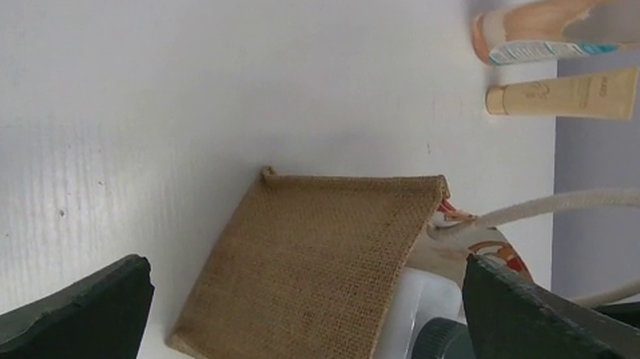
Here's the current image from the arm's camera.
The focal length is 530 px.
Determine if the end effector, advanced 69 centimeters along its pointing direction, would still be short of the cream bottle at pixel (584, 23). No.
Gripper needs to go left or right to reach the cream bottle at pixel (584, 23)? Right.
